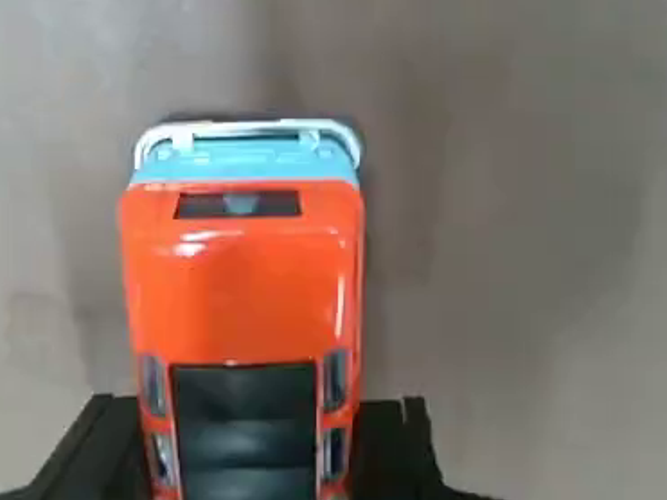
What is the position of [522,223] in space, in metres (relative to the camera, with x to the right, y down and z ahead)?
(0.047, -0.007, 0.177)

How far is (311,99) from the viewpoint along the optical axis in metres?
0.16

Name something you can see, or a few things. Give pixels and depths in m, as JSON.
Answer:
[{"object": "orange-and-blue bus", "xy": [240, 306], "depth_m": 0.115}]

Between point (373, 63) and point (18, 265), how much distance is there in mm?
101

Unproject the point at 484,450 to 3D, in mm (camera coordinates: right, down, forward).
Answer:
(43, 58, 207)

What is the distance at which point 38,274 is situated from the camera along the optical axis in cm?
17.4

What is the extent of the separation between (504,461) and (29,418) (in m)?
0.14

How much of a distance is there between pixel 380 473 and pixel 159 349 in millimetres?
42

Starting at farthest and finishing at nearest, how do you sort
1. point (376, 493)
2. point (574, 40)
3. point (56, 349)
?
point (56, 349)
point (574, 40)
point (376, 493)

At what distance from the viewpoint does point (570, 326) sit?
0.19 meters

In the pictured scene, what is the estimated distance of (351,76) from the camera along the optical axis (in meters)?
0.16

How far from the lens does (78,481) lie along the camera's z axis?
11.2cm

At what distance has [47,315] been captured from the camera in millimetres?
179

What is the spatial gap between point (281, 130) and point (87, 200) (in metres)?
0.05

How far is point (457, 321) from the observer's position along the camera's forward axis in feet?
0.62

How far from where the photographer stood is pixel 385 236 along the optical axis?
0.573ft

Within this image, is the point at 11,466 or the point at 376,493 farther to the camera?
the point at 11,466

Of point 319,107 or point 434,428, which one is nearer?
point 319,107
